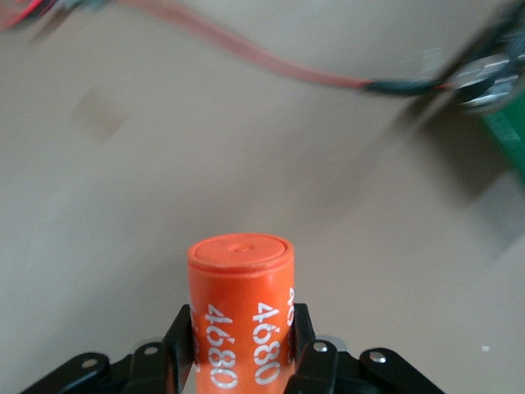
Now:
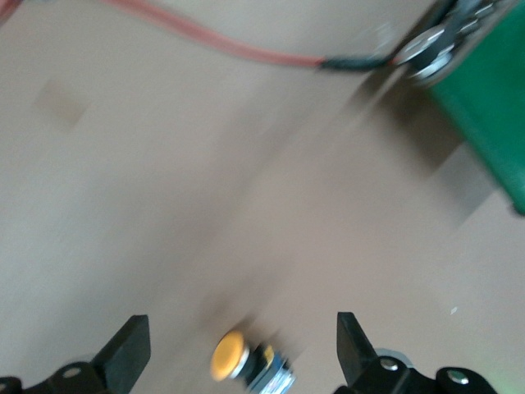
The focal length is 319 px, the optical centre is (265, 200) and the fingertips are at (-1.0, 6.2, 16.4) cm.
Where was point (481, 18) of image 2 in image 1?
out of view
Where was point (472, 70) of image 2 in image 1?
out of view
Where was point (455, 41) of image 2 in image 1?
[515, 70]
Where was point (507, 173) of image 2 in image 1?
out of view
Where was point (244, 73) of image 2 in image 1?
[285, 91]
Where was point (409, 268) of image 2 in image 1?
[441, 300]
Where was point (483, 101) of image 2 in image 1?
out of view
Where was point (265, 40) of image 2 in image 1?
[310, 59]
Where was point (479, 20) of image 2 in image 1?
out of view
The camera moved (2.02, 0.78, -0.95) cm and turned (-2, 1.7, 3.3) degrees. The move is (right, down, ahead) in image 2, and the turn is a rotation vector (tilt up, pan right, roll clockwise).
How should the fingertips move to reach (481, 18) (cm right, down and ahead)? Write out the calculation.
Same point in image 1: out of view, so can't triangulate
Depth by eye ~ 21.6 cm
Right of the camera ~ 14.8 cm
Down from the camera ~ -12.5 cm
From the fingertips = (right, down, depth) - fingertips = (14.8, -12.5, 21.6) - (-1.0, 6.2, 16.4) = (15.8, -18.7, 5.2) cm
Would the fingertips close on that exact spot? no
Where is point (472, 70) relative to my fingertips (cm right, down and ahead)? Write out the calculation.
Same point in image 1: out of view, so can't triangulate
Depth by eye ~ 21.7 cm
Right of the camera ~ 14.3 cm
Down from the camera ~ -9.0 cm
From the fingertips = (right, down, depth) - fingertips = (14.3, -9.0, 21.7) - (-1.0, 6.2, 16.4) = (15.3, -15.2, 5.3) cm
Would the fingertips close on that exact spot? no
